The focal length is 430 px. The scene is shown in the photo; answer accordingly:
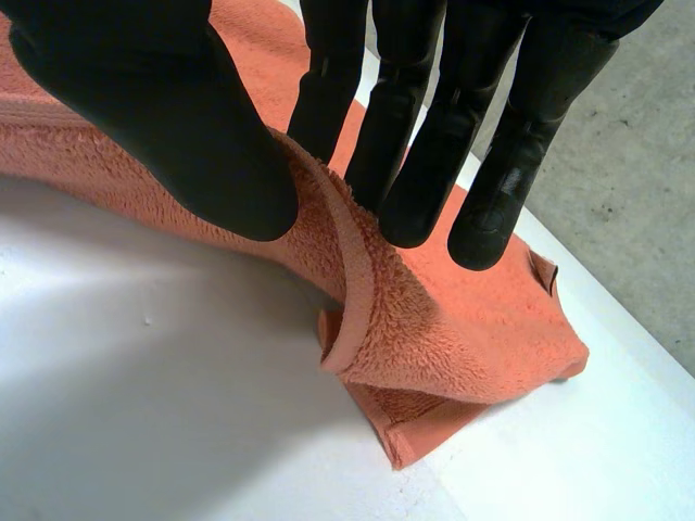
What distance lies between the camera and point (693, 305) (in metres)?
0.55

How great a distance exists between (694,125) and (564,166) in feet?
0.49

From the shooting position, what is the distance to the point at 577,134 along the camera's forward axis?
60.3cm

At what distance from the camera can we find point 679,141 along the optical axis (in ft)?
1.76

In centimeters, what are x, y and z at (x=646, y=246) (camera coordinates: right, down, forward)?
(41.0, -1.4, 57.3)

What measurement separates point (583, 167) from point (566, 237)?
0.10m

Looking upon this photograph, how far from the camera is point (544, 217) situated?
2.108ft

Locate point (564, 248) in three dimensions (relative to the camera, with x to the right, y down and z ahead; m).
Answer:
(0.325, -0.013, 0.627)

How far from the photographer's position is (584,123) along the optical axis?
1.950 feet

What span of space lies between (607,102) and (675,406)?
15.39 inches

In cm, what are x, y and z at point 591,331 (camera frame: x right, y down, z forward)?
(25.4, 7.7, 43.5)

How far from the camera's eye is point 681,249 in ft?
1.81

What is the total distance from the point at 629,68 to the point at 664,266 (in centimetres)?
26.5

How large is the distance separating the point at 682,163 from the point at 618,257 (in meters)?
0.14

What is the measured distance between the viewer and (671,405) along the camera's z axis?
0.42m

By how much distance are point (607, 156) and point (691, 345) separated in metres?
0.27

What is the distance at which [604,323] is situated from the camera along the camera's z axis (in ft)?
1.58

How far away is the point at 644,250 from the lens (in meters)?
0.57
